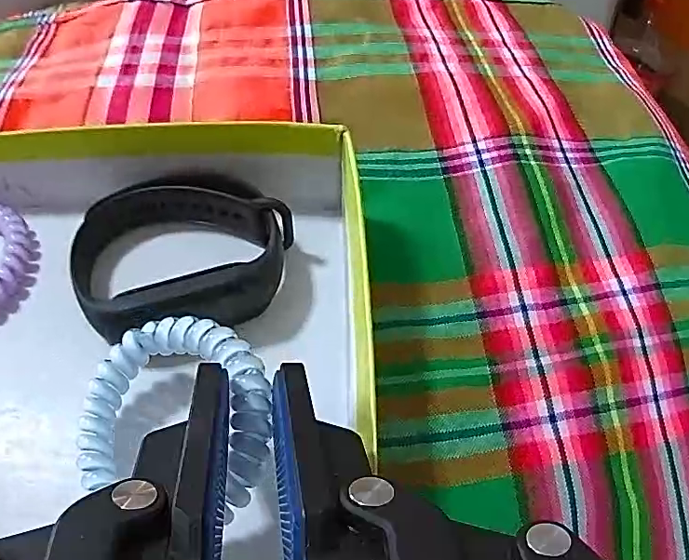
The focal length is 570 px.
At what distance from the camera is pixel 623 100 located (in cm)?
23.3

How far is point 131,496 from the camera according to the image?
0.074m

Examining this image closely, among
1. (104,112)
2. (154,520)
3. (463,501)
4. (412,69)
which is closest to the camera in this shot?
(154,520)

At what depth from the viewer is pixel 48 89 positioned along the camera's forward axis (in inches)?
8.48

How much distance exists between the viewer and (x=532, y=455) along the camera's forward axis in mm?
143

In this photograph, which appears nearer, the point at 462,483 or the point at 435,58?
the point at 462,483

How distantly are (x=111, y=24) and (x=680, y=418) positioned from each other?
0.932ft

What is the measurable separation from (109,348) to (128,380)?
23mm

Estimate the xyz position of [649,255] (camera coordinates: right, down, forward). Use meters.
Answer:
(0.107, -0.007, 0.181)

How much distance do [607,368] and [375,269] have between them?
0.256 ft

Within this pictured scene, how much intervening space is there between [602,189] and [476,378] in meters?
0.094

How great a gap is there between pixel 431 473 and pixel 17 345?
0.123 m

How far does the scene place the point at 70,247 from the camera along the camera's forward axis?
0.171 metres

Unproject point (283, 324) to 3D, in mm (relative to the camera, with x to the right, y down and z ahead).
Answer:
(-17, 12, 161)

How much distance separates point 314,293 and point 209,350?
44mm

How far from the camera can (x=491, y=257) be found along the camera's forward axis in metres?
0.180

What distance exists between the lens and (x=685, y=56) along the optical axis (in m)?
0.784

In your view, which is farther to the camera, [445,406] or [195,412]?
[445,406]

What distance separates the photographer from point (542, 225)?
186 millimetres

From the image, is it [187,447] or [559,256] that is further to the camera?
[559,256]

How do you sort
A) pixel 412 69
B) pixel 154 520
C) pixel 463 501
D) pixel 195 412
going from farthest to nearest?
pixel 412 69 → pixel 463 501 → pixel 195 412 → pixel 154 520

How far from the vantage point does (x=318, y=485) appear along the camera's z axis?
0.083 meters

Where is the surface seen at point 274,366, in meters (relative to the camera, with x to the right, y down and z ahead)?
(-0.019, 0.023, 0.153)
